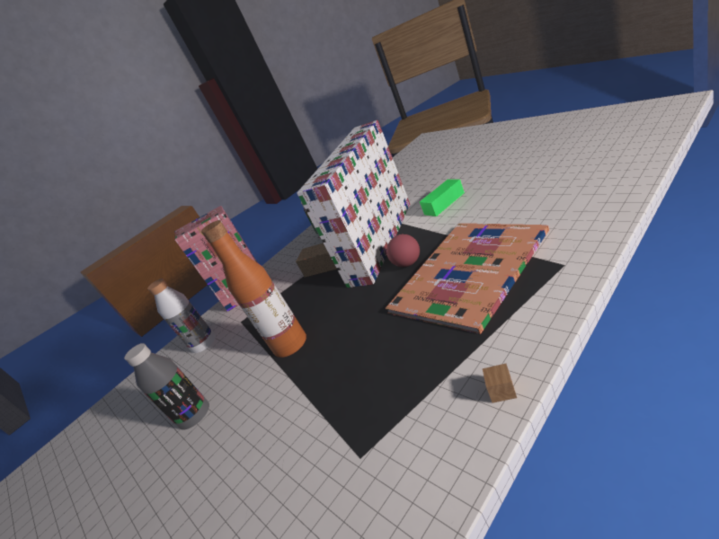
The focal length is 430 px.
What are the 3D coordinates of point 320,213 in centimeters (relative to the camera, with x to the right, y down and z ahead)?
(-6.2, -9.0, 68.4)

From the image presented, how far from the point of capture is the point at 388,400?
1.707 feet

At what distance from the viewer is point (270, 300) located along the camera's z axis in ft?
2.077

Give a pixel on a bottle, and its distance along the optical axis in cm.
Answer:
[256, 294], 61.7 cm

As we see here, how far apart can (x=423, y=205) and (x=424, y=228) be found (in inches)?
2.21

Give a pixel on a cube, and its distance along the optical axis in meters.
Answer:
(499,383), 0.444 meters

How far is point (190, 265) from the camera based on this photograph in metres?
2.553

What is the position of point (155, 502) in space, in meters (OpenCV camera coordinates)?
(-0.257, 0.294, 0.539)

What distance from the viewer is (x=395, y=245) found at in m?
0.716

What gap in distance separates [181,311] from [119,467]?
0.255 meters

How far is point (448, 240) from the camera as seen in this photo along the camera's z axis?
0.742m

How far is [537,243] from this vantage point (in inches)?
25.24

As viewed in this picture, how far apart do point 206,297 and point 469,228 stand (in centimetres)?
207.1

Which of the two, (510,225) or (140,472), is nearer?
(140,472)

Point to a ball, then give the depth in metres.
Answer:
(403,251), 0.710 metres

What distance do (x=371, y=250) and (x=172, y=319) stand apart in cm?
37.2

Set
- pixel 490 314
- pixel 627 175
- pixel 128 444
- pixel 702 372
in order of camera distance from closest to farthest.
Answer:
1. pixel 490 314
2. pixel 128 444
3. pixel 627 175
4. pixel 702 372

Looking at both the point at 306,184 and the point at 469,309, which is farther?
the point at 306,184

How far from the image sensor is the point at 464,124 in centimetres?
169.0

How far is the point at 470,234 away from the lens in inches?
28.62
